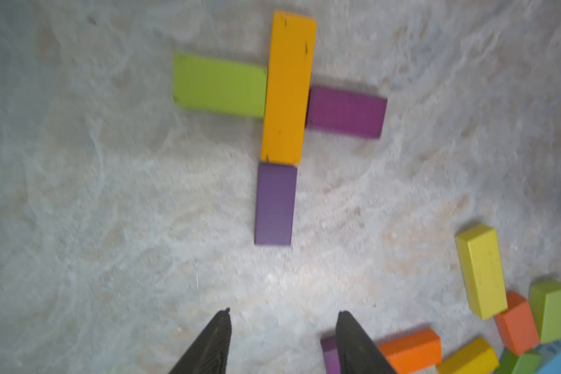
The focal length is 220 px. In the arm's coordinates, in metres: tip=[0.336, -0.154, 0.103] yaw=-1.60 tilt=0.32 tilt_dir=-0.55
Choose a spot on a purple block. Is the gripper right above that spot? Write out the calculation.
Purple block: at (342, 112)
Spot straight below the gripper: (269, 243)
Offset right in the image ≈ 0.054 m
Offset up in the image ≈ 0.092 m
Image right, in the arm's axes = (cos(yaw), sin(yaw)) = (cos(-1.60), sin(-1.60)) = (-0.029, -1.000)
Image up, in the arm's axes = (-sin(yaw), cos(yaw)) = (1.000, -0.029)
Move = offset right × image right + offset up × image up = 0.054 × (-0.029, -1.000) + 0.092 × (1.000, -0.029) = (0.090, -0.057) m
Target = tip + move = (0.336, -0.154) + (0.090, -0.057) = (0.426, -0.211) m
Length of the move = √(0.090² + (-0.057)²) = 0.107 m
Lined up (within 0.02 m)? 0.107 ≥ 0.02, so no
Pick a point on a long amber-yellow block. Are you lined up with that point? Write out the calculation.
Long amber-yellow block: at (292, 44)
Spot straight below the gripper: (269, 243)
Offset right in the image ≈ 0.017 m
Offset up in the image ≈ 0.131 m
Image right, in the arm's axes = (cos(yaw), sin(yaw)) = (cos(-1.60), sin(-1.60)) = (-0.029, -1.000)
Image up, in the arm's axes = (-sin(yaw), cos(yaw)) = (1.000, -0.029)
Move = offset right × image right + offset up × image up = 0.017 × (-0.029, -1.000) + 0.131 × (1.000, -0.029) = (0.131, -0.021) m
Target = tip + move = (0.336, -0.154) + (0.131, -0.021) = (0.467, -0.175) m
Length of the move = √(0.131² + (-0.021)²) = 0.133 m
Lined up (within 0.02 m)? 0.133 ≥ 0.02, so no
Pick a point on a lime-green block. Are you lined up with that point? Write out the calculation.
Lime-green block: at (214, 85)
Spot straight below the gripper: (269, 243)
Offset right in the image ≈ -0.034 m
Offset up in the image ≈ 0.106 m
Image right, in the arm's axes = (cos(yaw), sin(yaw)) = (cos(-1.60), sin(-1.60)) = (-0.029, -1.000)
Image up, in the arm's axes = (-sin(yaw), cos(yaw)) = (1.000, -0.029)
Move = offset right × image right + offset up × image up = -0.034 × (-0.029, -1.000) + 0.106 × (1.000, -0.029) = (0.107, 0.031) m
Target = tip + move = (0.336, -0.154) + (0.107, 0.031) = (0.443, -0.123) m
Length of the move = √(0.107² + 0.031²) = 0.111 m
Lined up (within 0.02 m)? 0.111 ≥ 0.02, so no
